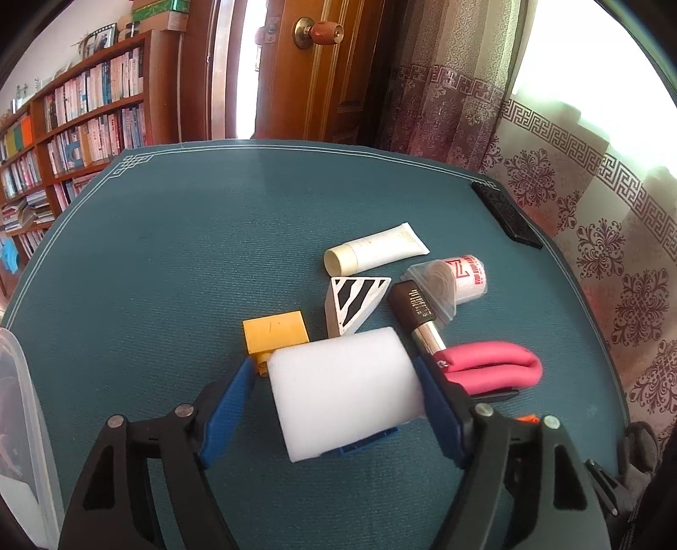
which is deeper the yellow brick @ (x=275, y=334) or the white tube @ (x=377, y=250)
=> The white tube, by depth.
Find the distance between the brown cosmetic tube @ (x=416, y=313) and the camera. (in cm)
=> I'd say 16.7 cm.
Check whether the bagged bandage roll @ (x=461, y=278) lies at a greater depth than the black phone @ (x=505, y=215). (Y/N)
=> N
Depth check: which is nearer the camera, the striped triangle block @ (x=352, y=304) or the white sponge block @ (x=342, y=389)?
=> The white sponge block is closer.
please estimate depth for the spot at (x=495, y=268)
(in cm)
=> Approximately 24.8 cm.
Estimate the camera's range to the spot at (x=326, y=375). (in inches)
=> Close to 3.7 in.
